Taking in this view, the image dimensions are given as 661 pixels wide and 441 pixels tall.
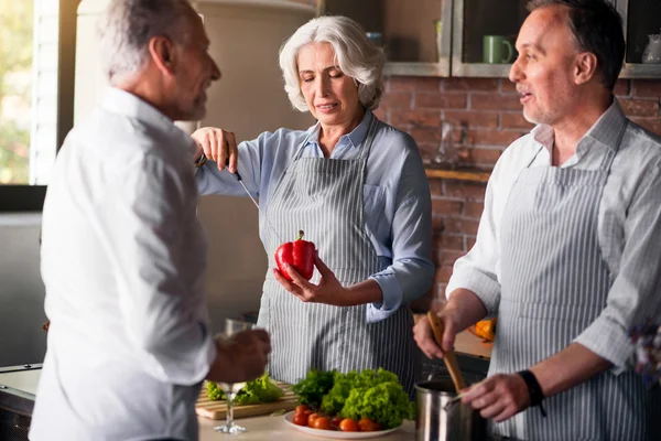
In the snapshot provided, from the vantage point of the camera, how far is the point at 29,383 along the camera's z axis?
253cm

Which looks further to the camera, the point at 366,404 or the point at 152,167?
the point at 366,404

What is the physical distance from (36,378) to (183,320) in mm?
1146

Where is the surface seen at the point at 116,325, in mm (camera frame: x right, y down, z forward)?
(-347, 170, 1635)

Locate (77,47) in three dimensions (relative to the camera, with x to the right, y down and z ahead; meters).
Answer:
(-1.07, -0.73, 4.27)

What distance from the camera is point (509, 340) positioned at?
233 cm

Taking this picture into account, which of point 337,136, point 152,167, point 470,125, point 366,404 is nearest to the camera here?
point 152,167

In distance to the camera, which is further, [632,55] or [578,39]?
[632,55]

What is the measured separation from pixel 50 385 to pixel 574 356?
3.46ft

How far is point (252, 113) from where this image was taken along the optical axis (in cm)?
439

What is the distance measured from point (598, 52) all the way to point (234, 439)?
1.16 m

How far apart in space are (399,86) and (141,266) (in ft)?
11.2

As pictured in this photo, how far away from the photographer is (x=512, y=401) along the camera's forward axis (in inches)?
78.8

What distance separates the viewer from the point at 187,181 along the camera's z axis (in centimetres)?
166

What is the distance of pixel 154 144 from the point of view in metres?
1.63

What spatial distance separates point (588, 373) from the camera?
211cm

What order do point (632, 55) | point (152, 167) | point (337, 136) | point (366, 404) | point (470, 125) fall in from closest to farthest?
point (152, 167)
point (366, 404)
point (337, 136)
point (632, 55)
point (470, 125)

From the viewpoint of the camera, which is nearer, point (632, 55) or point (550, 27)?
point (550, 27)

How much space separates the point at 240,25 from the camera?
4297mm

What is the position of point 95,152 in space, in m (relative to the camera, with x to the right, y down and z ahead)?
(-0.38, -0.11, 1.65)

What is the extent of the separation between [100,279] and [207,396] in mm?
844

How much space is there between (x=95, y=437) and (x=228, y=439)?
0.51 m

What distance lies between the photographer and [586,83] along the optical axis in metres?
2.25
